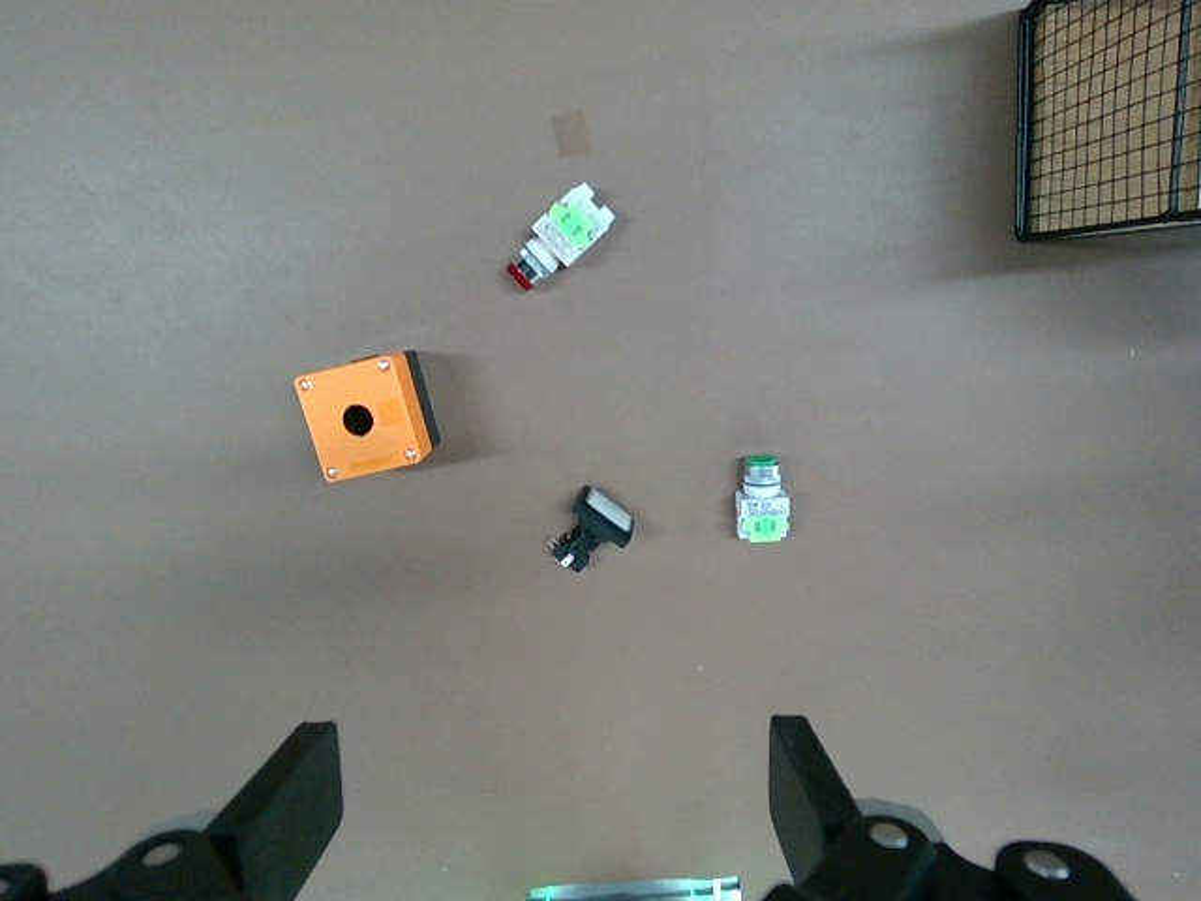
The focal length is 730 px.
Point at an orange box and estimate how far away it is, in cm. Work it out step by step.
Position in the image: (368, 413)
Edges: (354, 363), (382, 470)
Size in the image = sqrt((382 - 354)^2 + (470 - 363)^2) = 111 px
Actual size ≈ 7.6 cm
Depth = focal length * actual size / size in the image = 730 * 7.6 / 111 = 50.0 cm
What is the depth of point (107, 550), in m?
0.59
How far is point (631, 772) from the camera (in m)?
0.64
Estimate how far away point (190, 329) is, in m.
0.56
